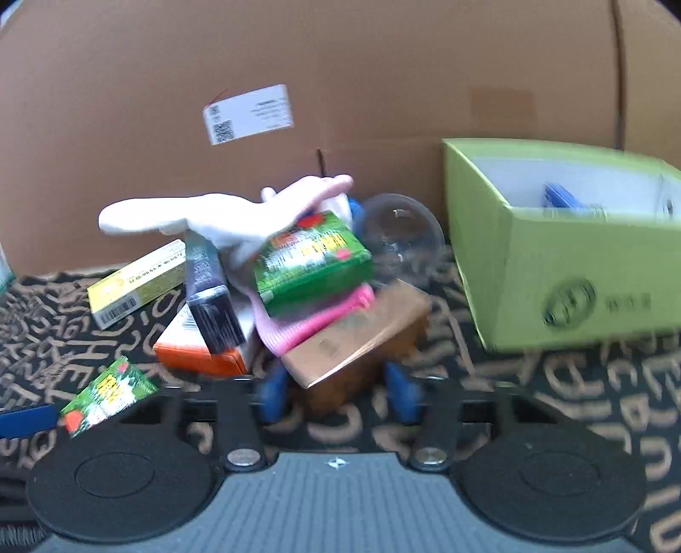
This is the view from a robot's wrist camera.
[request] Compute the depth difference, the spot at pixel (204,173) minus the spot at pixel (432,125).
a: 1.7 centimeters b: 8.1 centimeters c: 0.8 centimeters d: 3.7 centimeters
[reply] d
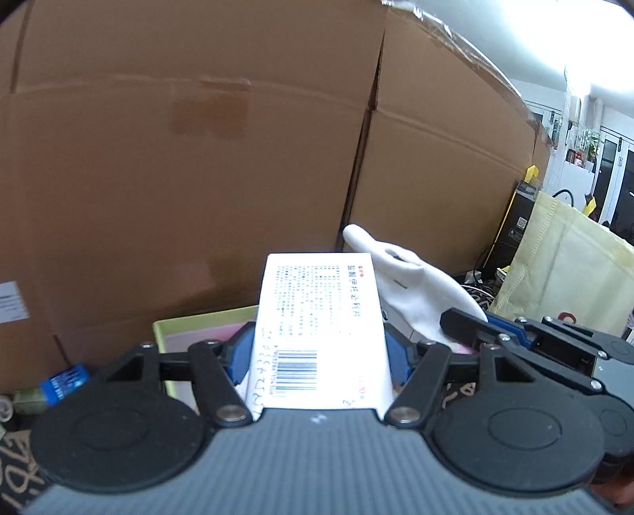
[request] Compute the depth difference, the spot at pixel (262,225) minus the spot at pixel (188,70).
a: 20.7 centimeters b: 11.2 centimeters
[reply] b
